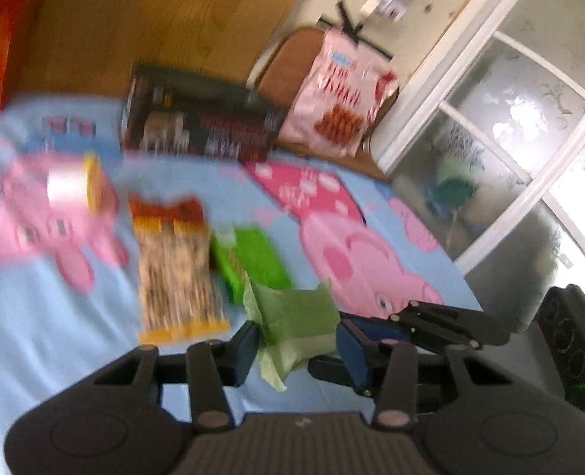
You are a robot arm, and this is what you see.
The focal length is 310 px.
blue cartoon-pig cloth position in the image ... (50, 323)
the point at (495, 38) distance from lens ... 20.6 inches
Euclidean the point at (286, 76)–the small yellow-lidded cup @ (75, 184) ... 18.2 inches
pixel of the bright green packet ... (259, 258)
